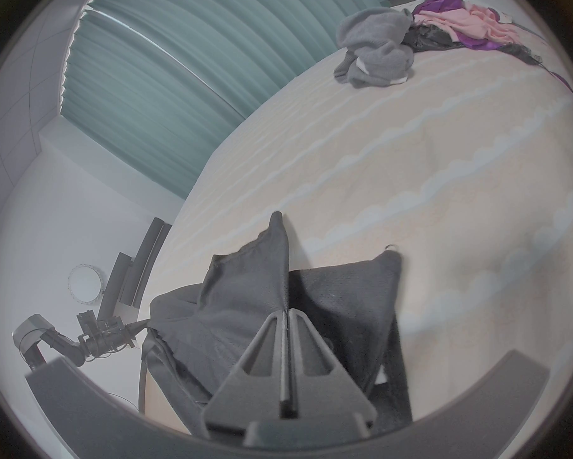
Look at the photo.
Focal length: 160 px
please estimate depth for pixel (208, 258)
Roughly 27.3 cm from the viewpoint.
Is it more than 36 cm from the camera to pixel (345, 178)? Reply YES or NO.
NO
Work out how far pixel (260, 144) is from the camera's viewpoint.
Around 39.3 cm.
Estimate the distance from the camera to pixel (184, 246).
Its depth is about 42.4 cm.
Which is nearest the camera out of pixel (385, 312) and pixel (206, 334)?
Pixel (385, 312) is closest.
How far back from the lens is pixel (341, 107)?
I'd say 22.8 cm.
